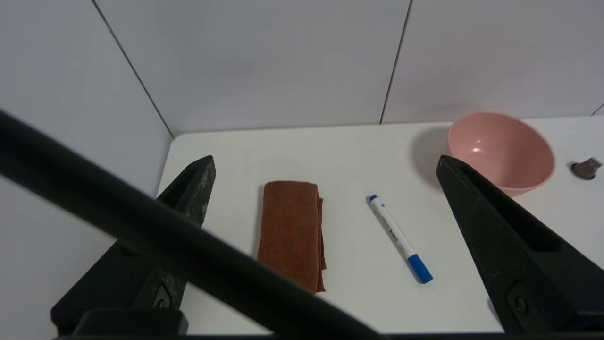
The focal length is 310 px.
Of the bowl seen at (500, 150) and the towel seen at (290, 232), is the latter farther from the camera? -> nope
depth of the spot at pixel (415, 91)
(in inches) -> 20.5
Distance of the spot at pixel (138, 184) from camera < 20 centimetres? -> nope
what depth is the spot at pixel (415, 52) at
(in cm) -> 45.7
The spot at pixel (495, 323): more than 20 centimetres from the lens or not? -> yep
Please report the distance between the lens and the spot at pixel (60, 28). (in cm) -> 33.5
